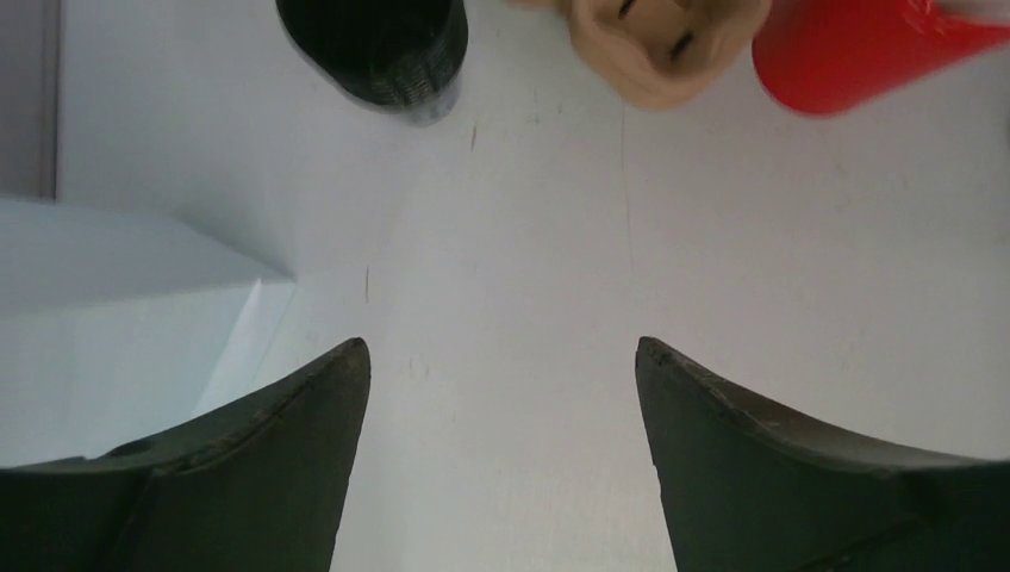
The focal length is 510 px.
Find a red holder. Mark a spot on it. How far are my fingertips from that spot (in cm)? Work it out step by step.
Where the fingertips would meet: at (502, 349), depth ≈ 14.9 cm
Red holder: at (840, 48), depth ≈ 30.7 cm
Ahead = object depth - fingertip depth = 30.7 - 14.9 = 15.8 cm
Right of the fingertips ≈ 20.3 cm
Down from the fingertips ≈ -16.3 cm
Total distance = √(ahead² + right² + down²) = √(15.8² + 20.3² + (-16.3)²) = 30.5 cm
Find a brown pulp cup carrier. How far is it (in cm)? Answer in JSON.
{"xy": [661, 44], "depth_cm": 34.9}
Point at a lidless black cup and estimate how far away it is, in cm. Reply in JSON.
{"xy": [387, 47], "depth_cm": 25.7}
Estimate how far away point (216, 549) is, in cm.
7.0
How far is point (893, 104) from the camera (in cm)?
38.8
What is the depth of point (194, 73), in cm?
38.8
